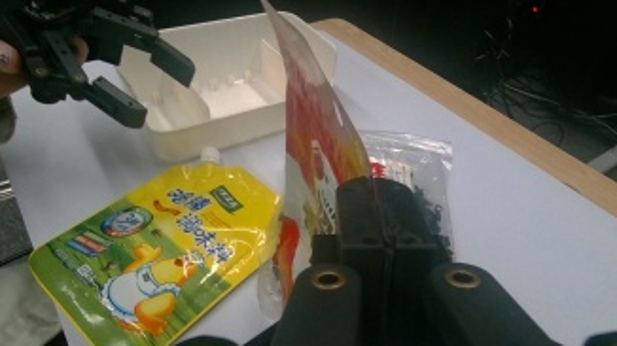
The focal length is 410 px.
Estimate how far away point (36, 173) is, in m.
0.42
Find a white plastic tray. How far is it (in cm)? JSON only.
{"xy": [195, 110], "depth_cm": 47.0}
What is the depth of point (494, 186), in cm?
47.7
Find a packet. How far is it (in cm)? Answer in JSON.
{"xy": [141, 269], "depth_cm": 33.1}
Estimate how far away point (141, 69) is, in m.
0.49
